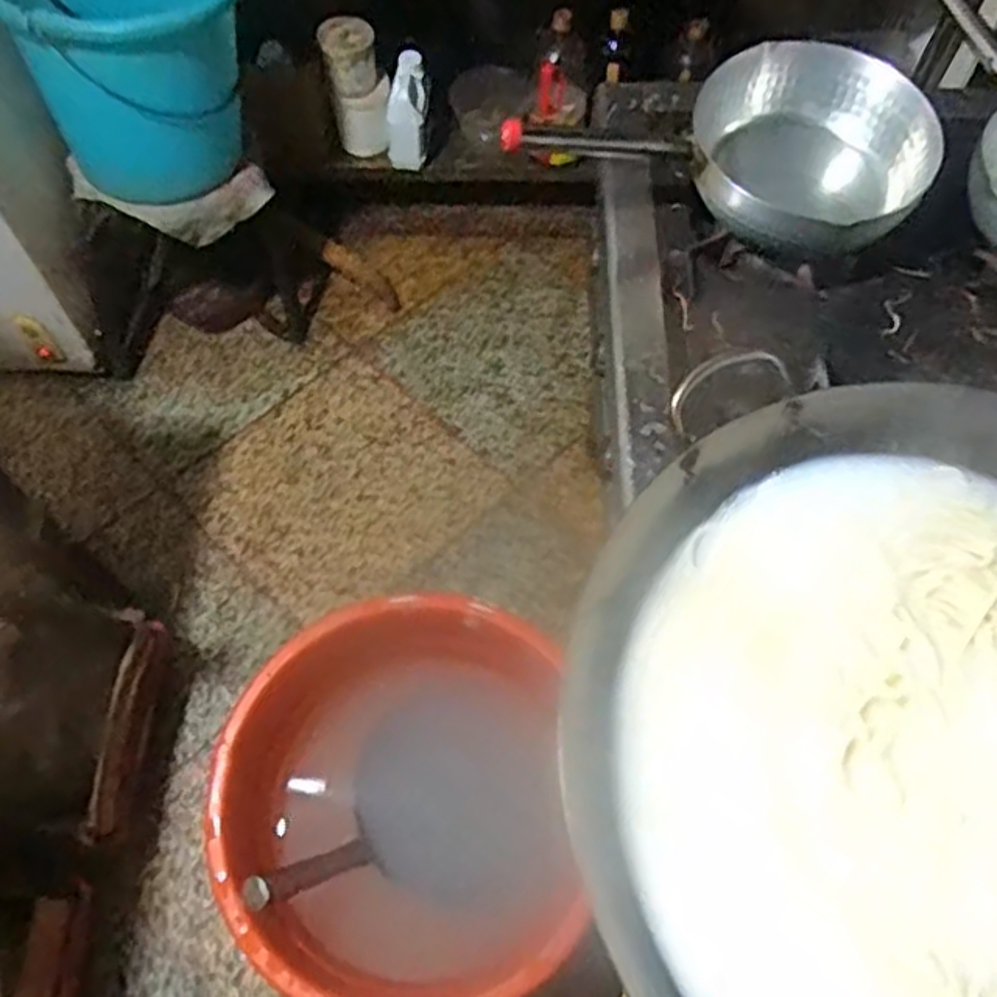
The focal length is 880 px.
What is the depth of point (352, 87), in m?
1.576
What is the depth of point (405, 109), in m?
1.653
